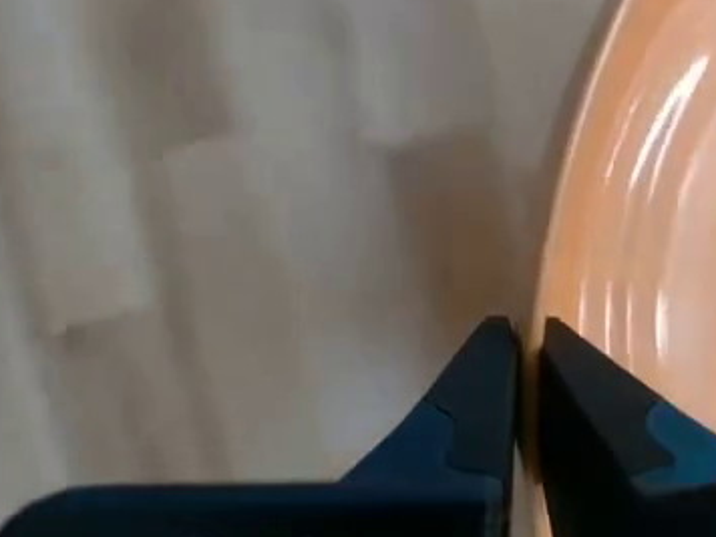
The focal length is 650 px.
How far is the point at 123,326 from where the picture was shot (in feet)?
0.771

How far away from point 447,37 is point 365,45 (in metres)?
0.029

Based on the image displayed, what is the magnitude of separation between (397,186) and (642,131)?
115 millimetres

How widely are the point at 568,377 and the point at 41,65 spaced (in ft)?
0.718

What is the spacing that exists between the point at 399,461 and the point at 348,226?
16.9 cm

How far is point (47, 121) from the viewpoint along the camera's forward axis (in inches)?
9.23

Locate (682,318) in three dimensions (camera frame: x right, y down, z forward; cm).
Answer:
(6.5, 1.0, 12.3)

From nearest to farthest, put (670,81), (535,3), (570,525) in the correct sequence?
(570,525)
(670,81)
(535,3)

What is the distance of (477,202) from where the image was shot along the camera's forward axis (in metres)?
0.224

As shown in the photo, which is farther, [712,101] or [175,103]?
[175,103]

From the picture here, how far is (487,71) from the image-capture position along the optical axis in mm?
222

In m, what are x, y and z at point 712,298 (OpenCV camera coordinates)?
(0.072, 0.006, 0.123)

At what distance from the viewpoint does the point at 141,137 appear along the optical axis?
0.762 feet

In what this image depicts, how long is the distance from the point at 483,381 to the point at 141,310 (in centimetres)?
17.7

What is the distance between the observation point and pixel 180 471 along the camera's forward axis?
0.772ft

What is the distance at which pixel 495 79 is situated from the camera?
222mm

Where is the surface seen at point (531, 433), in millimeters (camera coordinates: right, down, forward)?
(24, 23, 90)

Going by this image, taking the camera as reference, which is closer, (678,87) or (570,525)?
(570,525)

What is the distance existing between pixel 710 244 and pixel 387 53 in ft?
0.454

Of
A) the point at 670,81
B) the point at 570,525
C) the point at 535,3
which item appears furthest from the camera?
the point at 535,3

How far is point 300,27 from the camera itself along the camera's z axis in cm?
22.7

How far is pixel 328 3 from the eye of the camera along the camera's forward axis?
0.226 metres
